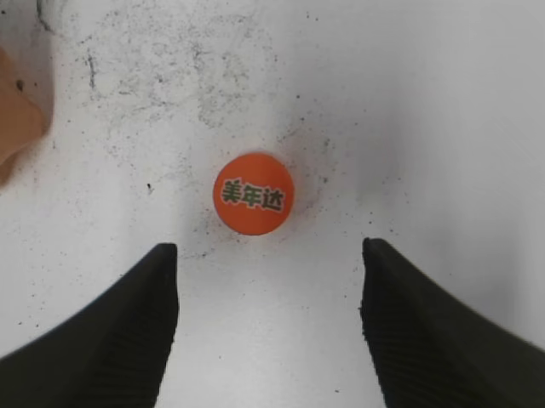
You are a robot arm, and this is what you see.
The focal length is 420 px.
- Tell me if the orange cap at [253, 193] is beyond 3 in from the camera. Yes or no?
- yes
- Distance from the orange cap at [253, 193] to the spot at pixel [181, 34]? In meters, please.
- about 0.065 m
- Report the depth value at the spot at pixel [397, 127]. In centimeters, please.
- about 15.1 cm
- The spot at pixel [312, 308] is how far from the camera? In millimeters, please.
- about 157 mm
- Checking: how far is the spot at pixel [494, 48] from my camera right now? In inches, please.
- about 5.8 in
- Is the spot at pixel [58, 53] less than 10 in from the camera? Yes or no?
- yes
